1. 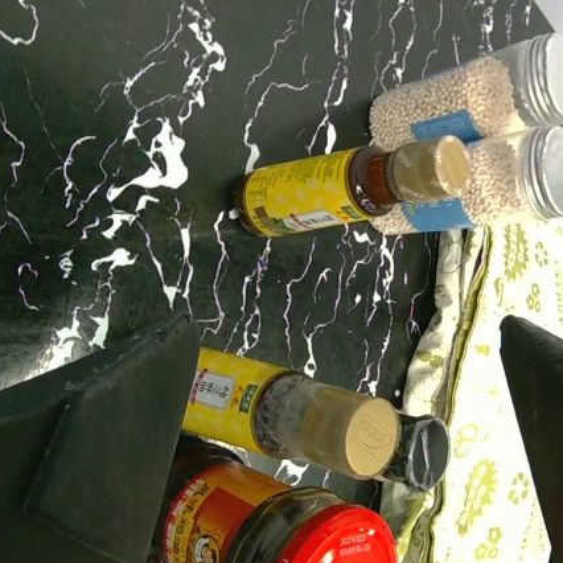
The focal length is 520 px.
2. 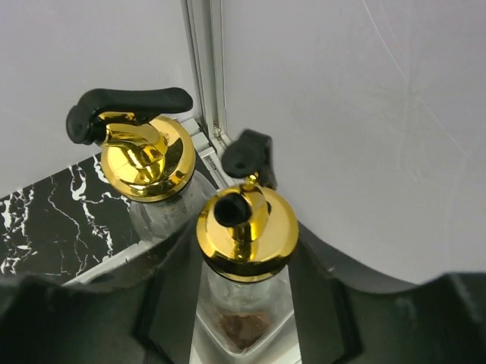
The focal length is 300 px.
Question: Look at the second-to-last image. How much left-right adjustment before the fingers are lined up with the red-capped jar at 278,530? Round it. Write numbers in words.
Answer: left by three centimetres

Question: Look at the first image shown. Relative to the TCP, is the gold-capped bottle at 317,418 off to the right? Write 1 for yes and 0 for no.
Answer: 0

